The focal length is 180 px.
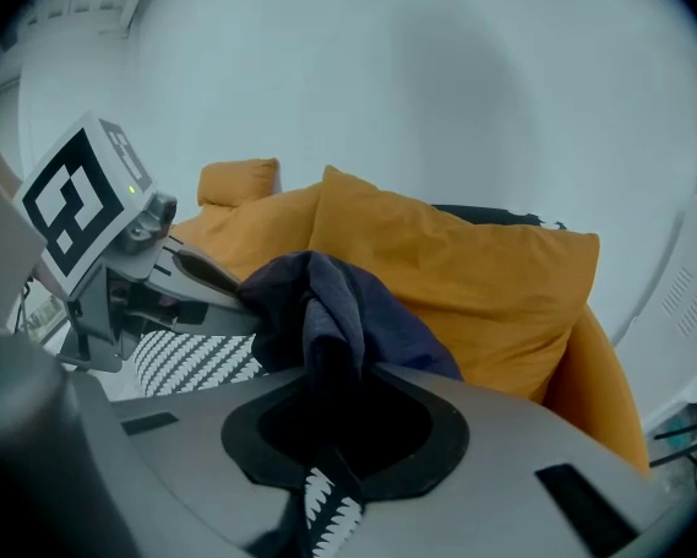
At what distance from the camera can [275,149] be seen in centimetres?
47.9

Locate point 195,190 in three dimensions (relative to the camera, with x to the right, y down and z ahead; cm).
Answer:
(-77.8, -43.2, 73.3)

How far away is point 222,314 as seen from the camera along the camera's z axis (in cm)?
11.6

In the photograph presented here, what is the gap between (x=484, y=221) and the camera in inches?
12.56

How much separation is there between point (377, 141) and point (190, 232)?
66.9 centimetres

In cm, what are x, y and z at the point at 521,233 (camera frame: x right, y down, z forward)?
(26.5, -6.7, 21.7)

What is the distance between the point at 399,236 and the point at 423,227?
37 millimetres

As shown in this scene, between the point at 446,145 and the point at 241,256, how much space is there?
53.7 centimetres

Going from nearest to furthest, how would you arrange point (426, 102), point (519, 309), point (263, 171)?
point (519, 309) < point (426, 102) < point (263, 171)

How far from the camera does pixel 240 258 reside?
0.425 m

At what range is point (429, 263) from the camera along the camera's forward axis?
9.37 inches

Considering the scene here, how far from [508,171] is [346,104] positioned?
15.88 inches

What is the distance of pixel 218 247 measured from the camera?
0.460 meters

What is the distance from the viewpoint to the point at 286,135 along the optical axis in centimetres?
44.4

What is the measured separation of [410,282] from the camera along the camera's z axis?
239 millimetres

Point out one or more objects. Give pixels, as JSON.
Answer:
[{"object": "backpack fabric", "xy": [327, 305]}]

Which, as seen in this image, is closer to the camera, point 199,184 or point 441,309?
point 441,309

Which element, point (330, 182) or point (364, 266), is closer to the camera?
point (364, 266)
